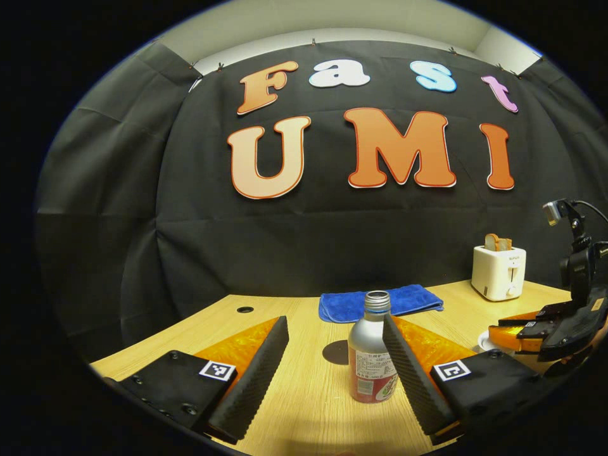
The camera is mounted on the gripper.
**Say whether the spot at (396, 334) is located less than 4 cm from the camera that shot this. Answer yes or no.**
no

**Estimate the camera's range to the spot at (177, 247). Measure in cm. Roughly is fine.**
about 66 cm

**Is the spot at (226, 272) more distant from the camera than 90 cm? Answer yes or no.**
no

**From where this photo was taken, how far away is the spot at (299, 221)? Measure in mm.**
about 584 mm

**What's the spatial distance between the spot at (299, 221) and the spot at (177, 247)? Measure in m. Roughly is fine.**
about 0.48 m

